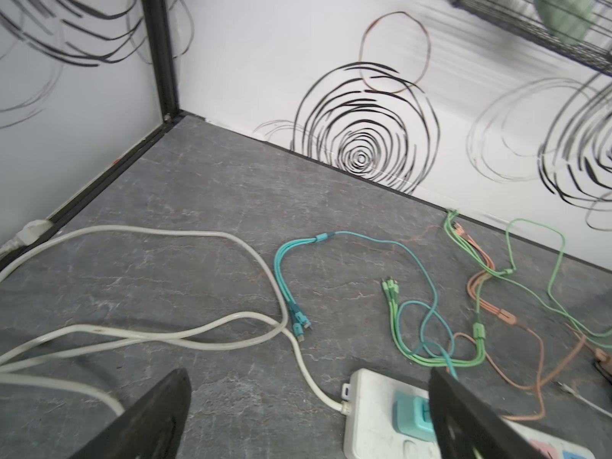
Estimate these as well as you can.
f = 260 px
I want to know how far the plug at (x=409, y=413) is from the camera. It's roughly 0.241 m from the lens.
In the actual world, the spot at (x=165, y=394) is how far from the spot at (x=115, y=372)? I get 0.251 m.
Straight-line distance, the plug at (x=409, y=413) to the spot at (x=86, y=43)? They're about 0.597 m apart.
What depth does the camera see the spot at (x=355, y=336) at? I'd say 0.346 m.
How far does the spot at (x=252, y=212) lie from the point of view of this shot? Approximately 0.432 m.
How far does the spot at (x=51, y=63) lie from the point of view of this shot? Maybe 0.337 m.
